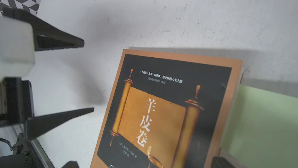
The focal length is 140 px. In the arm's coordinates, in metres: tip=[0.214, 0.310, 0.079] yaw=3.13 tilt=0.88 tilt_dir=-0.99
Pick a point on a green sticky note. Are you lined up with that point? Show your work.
Green sticky note: pixel (283, 127)
Where the gripper would land if lowered vertically: (163, 147)
Error right in the image ≈ 0.091 m
Error up in the image ≈ 0.021 m
Image right, in the arm's axes = (cos(yaw), sin(yaw)) = (cos(3.13), sin(3.13)) = (-1.000, 0.012)
Image up, in the arm's axes = (-sin(yaw), cos(yaw)) = (-0.012, -1.000)
Move = error right × image right + error up × image up = 0.091 × (-1.000, 0.012) + 0.021 × (-0.012, -1.000) = (-0.091, -0.020) m
Goal = tip + move = (0.214, 0.310) + (-0.091, -0.020) = (0.123, 0.290) m
Length of the move = √((-0.091)² + (-0.020)²) = 0.093 m
Lined up (within 0.02 m)? 0.093 ≥ 0.02, so no
